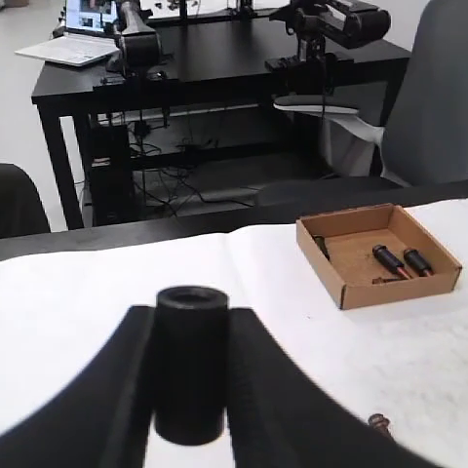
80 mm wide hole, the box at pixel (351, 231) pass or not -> nope
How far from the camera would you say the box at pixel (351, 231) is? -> 72.3 cm
